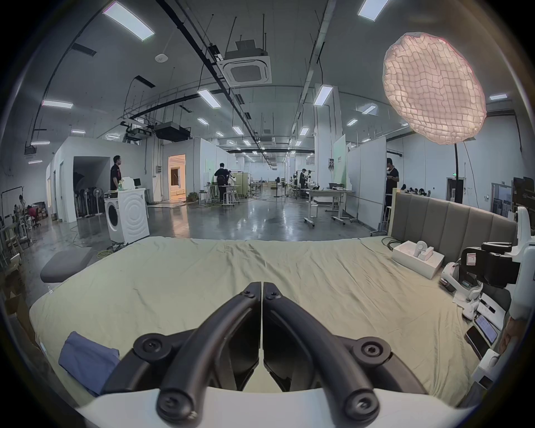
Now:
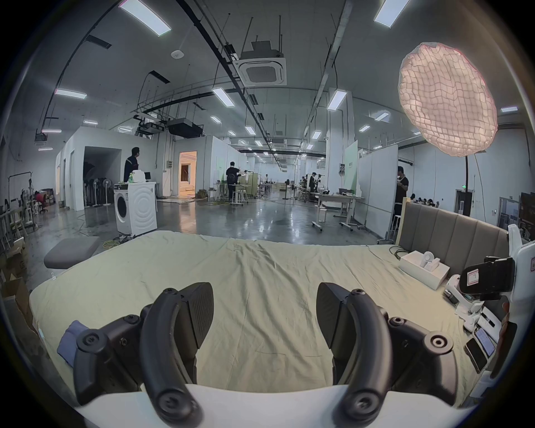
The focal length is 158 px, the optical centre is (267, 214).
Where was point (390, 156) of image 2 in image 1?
[378, 148]
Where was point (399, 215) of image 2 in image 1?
[390, 206]
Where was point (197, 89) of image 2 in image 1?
[183, 92]
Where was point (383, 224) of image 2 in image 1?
[375, 215]
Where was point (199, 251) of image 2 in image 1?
[190, 255]
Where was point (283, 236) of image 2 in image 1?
[277, 234]
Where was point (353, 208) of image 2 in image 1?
[344, 202]
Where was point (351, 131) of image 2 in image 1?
[339, 126]
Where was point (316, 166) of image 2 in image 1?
[306, 162]
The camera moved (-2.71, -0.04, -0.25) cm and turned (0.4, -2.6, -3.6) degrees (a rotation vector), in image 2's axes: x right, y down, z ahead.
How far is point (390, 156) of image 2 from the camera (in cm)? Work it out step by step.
Match in image 1: (378, 148)
Lens distortion: too large to triangulate
Depth ≈ 222.6 cm
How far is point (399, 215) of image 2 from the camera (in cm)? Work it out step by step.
Match in image 1: (390, 206)
Lens distortion: too large to triangulate
Depth ≈ 285.5 cm
